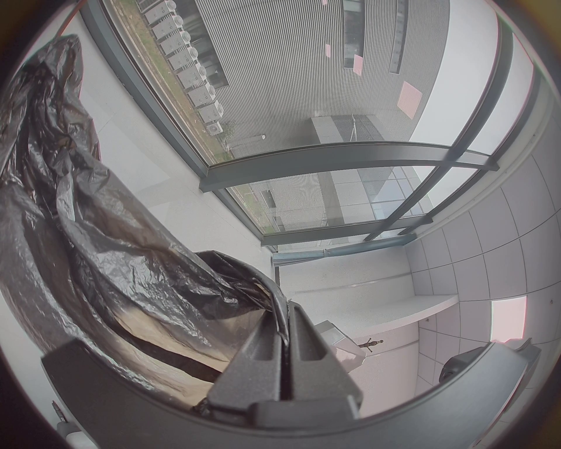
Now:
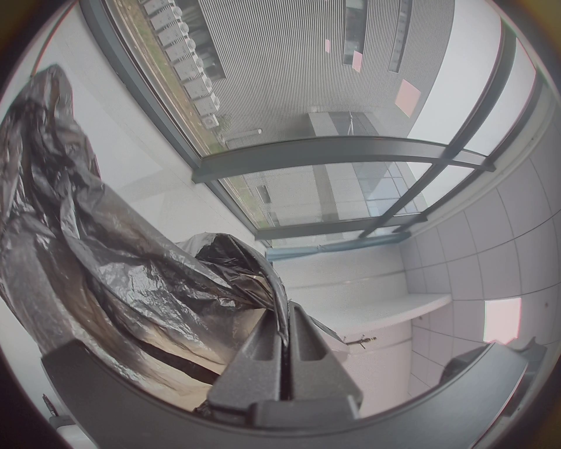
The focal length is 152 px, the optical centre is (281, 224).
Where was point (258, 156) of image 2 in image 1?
[262, 162]
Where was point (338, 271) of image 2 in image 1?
[344, 274]
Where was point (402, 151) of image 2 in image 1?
[405, 155]
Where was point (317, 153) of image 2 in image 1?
[321, 158]
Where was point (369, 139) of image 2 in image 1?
[372, 142]
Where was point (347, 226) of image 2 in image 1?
[352, 230]
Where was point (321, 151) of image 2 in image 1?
[325, 156]
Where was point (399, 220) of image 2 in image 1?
[405, 222]
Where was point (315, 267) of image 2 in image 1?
[321, 271]
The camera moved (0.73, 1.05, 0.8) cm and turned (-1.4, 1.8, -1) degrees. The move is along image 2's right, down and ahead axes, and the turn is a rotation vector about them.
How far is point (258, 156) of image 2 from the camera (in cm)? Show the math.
Match in image 1: (262, 162)
Lens distortion: small
Corrected for the turn = (262, 162) rotated by (1.4, -1.8, 1) degrees = (258, 157)
Parallax in y = 157 − 156 = 1 px, too small to triangulate
Depth ≈ 89.4 cm
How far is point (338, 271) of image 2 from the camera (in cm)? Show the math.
Match in image 1: (344, 274)
Lens distortion: small
Corrected for the turn = (344, 274) rotated by (1.4, -1.8, 1) degrees = (337, 270)
Parallax in x = 337 − 338 = -1 px, too small to triangulate
Depth ≈ 277.3 cm
